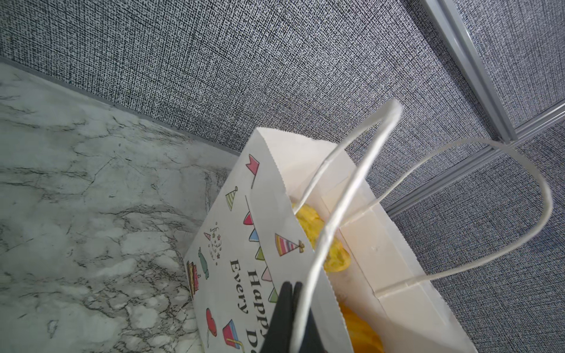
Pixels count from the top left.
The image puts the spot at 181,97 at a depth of 42.1 cm.
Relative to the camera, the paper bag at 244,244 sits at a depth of 14.8 cm.
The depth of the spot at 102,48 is 34.3 cm.
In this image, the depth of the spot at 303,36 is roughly 37.7 cm.
